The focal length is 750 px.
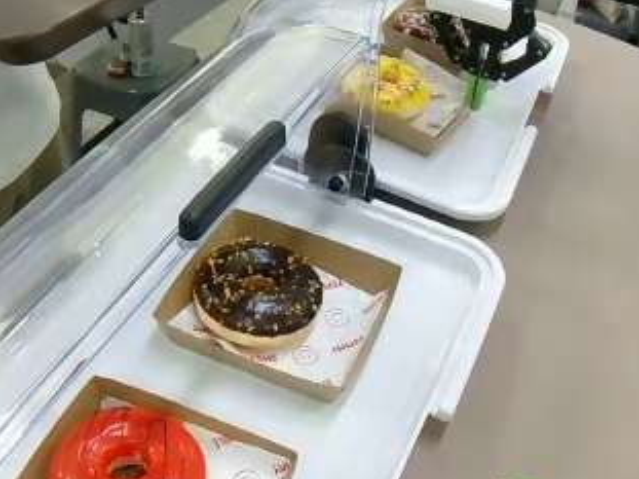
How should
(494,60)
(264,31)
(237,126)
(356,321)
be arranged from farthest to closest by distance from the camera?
1. (494,60)
2. (356,321)
3. (264,31)
4. (237,126)

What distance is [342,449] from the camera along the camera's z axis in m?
0.467

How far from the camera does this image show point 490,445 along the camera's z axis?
0.490m

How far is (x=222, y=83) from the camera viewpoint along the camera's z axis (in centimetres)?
42.6

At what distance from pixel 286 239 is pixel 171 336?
126 millimetres

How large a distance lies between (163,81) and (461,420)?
1.299 meters

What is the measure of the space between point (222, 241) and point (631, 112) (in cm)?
56.8

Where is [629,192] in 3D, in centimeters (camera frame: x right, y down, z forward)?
(32.3, -5.3, 73.2)

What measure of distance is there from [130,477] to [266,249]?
0.684 ft

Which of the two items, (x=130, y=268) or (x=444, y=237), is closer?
(x=130, y=268)

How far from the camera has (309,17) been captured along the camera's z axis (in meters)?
0.507

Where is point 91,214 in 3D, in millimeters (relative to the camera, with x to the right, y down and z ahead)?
(-104, -12, 332)

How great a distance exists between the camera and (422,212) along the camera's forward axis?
65.4cm

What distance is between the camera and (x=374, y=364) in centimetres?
52.0

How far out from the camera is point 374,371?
51.6cm

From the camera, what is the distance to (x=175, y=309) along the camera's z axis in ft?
1.675

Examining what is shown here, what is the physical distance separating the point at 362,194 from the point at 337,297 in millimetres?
95

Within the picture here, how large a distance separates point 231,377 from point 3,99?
17.45 inches

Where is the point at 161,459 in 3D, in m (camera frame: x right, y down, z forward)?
(-0.090, 0.126, 0.408)

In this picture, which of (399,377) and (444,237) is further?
(444,237)

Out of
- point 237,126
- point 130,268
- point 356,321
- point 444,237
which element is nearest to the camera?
point 130,268

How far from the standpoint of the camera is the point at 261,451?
45.0 cm

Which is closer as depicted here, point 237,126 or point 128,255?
point 128,255
